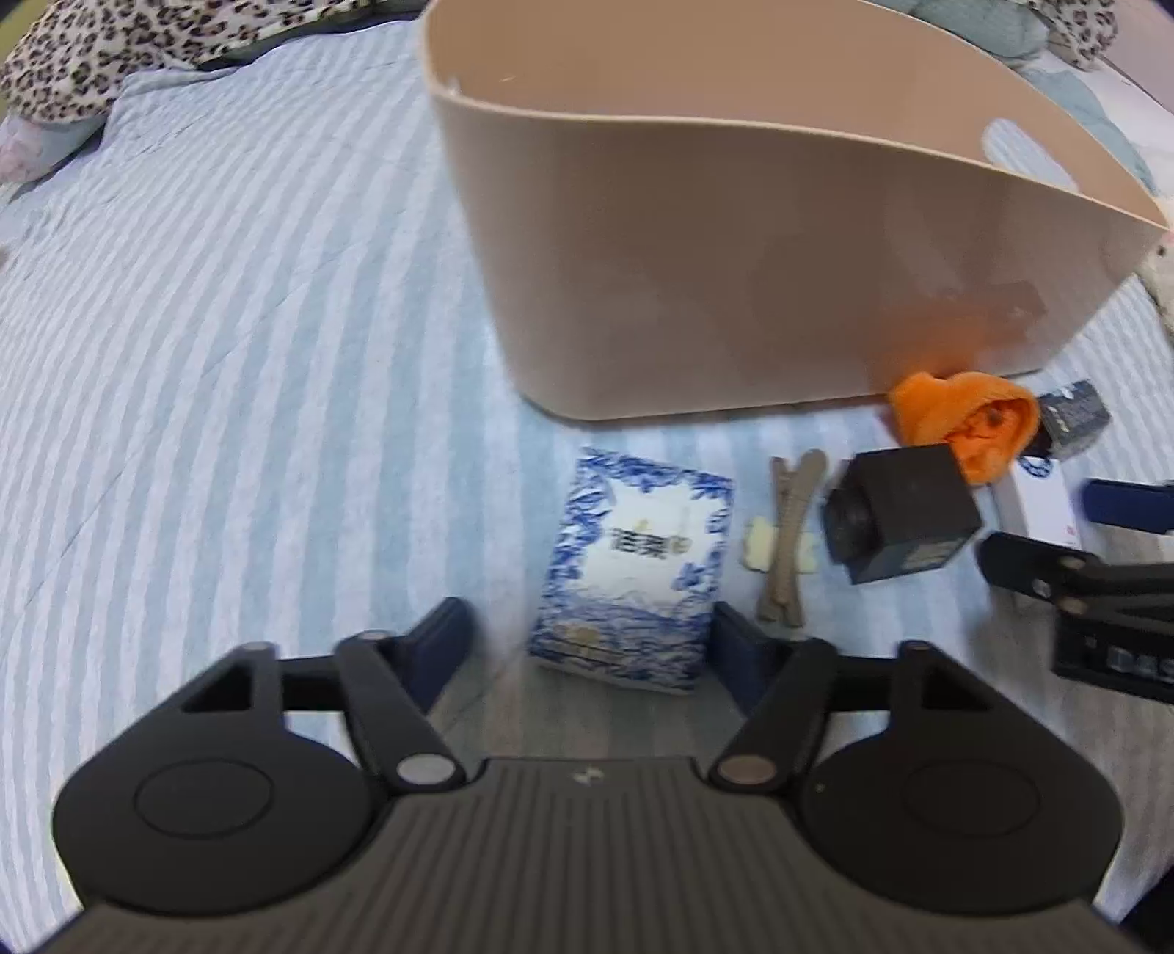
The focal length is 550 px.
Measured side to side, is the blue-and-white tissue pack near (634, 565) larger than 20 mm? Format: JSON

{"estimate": true}

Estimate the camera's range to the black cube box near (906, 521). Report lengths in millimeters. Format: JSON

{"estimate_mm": 143}

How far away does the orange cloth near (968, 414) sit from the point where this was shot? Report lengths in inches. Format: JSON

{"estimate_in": 6.3}

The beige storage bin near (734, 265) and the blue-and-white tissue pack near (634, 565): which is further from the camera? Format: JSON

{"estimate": "blue-and-white tissue pack"}

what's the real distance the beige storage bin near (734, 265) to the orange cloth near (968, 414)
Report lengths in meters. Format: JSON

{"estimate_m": 0.114}

